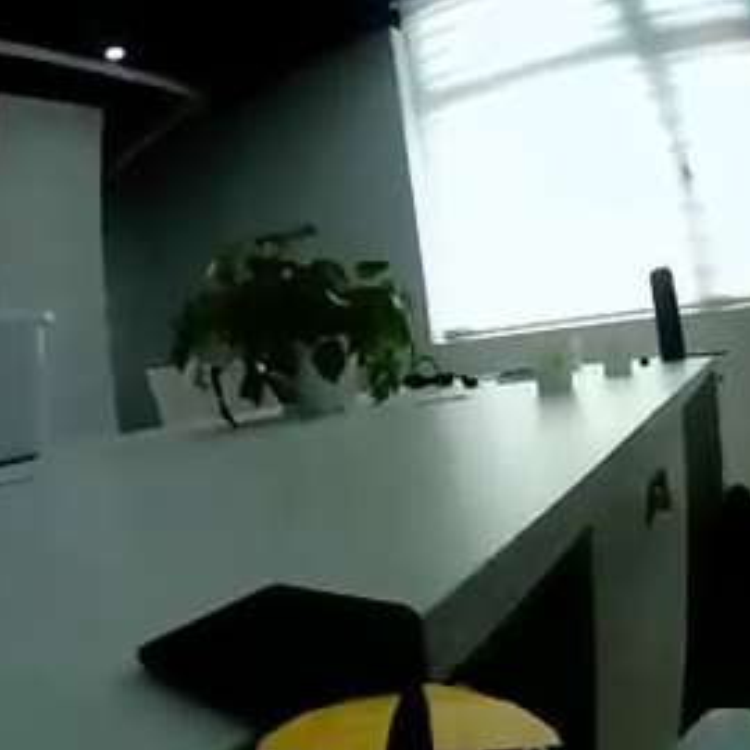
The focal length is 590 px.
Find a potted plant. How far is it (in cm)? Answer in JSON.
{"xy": [287, 315], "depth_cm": 92.5}
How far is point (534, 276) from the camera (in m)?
2.336
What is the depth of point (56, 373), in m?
2.637
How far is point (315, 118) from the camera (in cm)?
282.8
